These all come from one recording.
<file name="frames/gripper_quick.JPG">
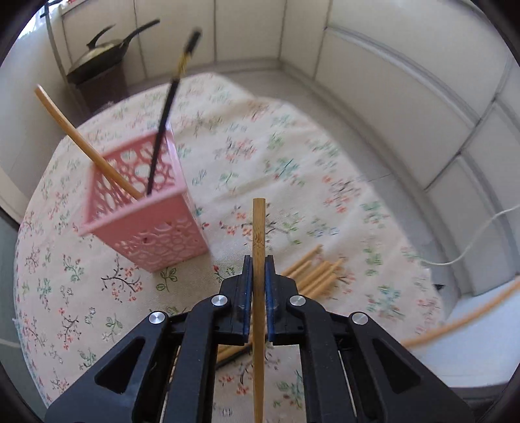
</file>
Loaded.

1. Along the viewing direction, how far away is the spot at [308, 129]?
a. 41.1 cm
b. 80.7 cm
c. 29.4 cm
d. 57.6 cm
c
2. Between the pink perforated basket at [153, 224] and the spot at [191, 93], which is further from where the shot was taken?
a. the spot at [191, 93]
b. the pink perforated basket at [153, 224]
a
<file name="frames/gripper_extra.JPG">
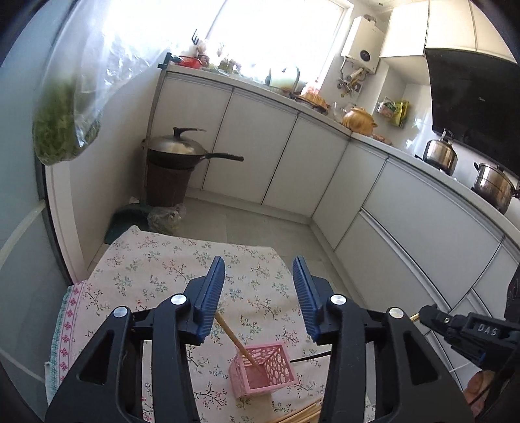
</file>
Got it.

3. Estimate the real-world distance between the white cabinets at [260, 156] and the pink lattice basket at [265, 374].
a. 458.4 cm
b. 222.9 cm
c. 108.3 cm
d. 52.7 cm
c
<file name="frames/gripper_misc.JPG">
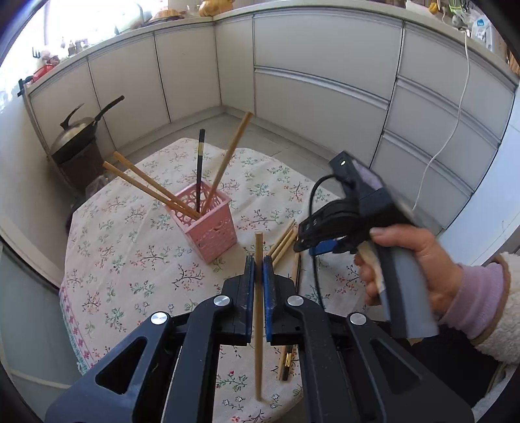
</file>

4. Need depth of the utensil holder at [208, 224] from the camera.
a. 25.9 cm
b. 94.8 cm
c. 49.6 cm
a
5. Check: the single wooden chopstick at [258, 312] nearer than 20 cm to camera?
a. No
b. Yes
b
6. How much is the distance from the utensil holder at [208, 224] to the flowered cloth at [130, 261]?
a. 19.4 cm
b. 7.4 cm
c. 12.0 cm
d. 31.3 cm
a
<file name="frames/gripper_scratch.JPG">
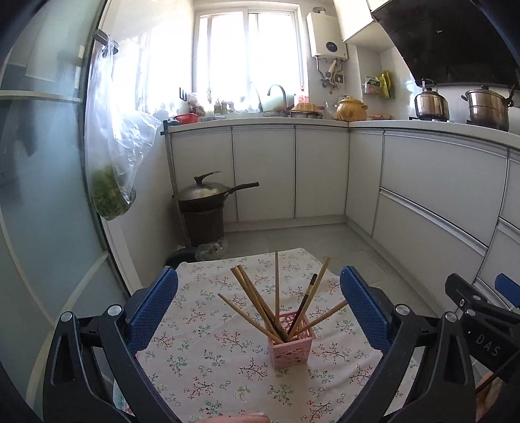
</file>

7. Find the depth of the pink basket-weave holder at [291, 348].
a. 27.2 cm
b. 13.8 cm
a
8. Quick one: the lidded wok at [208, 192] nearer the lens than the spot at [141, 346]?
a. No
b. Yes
a
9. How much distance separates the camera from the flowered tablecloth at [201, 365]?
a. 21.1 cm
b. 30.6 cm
b
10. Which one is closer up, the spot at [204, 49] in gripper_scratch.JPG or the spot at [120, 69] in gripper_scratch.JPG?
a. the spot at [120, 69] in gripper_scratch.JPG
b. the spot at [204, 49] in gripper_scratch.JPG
a
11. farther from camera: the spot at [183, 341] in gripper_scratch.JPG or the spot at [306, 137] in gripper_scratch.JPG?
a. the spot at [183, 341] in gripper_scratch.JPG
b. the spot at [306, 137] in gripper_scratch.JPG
b
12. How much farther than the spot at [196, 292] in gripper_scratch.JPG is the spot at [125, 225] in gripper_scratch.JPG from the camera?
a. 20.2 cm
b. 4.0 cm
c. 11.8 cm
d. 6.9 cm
c
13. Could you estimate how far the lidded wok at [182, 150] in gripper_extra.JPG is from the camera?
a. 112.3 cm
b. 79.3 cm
b
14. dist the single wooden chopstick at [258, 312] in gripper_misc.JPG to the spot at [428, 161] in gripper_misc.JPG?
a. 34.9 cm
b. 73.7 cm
b
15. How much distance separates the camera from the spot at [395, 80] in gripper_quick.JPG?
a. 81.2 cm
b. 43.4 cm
b
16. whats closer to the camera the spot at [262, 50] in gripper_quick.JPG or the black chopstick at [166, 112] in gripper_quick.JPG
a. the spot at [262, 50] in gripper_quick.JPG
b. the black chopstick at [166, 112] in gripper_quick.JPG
b
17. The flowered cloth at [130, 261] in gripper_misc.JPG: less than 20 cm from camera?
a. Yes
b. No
b
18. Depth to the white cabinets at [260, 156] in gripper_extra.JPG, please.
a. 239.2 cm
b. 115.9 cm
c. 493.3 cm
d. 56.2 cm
b
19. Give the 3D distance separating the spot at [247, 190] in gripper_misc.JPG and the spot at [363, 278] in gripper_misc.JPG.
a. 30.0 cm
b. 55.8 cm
a
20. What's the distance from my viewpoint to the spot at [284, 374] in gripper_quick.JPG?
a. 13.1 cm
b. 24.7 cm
a
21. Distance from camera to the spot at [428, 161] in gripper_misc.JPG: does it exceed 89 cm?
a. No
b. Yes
a
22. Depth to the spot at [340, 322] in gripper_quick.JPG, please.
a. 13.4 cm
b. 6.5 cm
b
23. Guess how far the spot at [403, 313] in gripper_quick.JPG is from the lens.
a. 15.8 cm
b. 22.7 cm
a
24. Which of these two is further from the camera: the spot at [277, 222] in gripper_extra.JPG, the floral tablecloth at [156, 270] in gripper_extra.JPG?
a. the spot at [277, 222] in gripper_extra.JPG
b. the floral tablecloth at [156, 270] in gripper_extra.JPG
a
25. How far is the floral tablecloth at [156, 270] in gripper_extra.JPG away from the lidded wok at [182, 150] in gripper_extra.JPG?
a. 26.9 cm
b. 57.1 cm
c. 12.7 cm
b
